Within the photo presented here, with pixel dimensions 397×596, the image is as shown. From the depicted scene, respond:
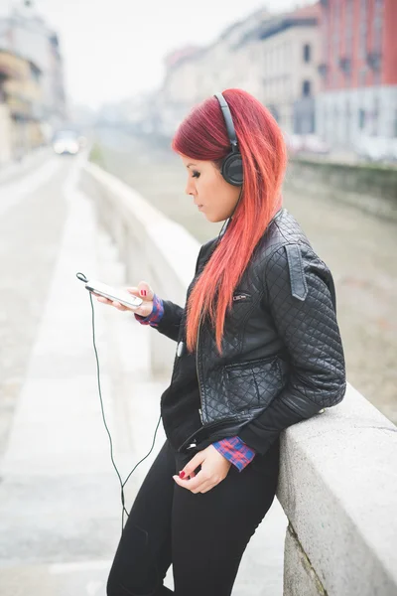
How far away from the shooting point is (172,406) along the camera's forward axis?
181 cm

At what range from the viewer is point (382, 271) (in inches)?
474

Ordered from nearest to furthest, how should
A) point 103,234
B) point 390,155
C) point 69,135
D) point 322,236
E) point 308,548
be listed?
point 308,548, point 103,234, point 322,236, point 390,155, point 69,135

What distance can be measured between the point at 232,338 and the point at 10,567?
1392 mm

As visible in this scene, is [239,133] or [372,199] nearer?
[239,133]

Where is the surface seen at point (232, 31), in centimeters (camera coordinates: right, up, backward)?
(371, 2889, -6969)

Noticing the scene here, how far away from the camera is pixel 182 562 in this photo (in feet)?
5.56

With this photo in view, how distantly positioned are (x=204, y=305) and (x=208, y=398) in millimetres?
239

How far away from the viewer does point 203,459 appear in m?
1.60

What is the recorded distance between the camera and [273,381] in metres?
1.63

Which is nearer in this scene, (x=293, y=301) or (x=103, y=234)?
(x=293, y=301)

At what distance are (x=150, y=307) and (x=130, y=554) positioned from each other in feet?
2.46

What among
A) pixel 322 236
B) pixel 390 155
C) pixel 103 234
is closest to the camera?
pixel 103 234

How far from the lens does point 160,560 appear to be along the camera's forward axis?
1.87 metres

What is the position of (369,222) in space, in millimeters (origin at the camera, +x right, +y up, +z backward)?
(4574, 2028, -17172)

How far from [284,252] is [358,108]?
38.0m

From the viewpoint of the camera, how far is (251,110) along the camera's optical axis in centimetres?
160

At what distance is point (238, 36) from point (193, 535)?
7109 centimetres

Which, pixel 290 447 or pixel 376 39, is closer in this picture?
pixel 290 447

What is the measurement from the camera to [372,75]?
33.8 metres

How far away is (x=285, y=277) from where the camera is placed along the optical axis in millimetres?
1520

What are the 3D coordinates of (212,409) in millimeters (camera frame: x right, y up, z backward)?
(37, -283, -1631)

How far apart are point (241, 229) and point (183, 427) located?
569 mm
